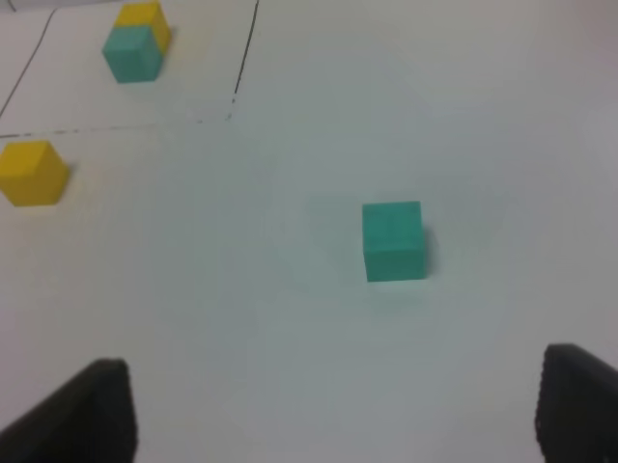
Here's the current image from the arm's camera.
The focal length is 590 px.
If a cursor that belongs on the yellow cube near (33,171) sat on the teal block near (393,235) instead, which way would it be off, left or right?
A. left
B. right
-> B. right
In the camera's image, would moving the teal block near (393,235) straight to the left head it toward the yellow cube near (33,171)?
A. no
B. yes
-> B. yes
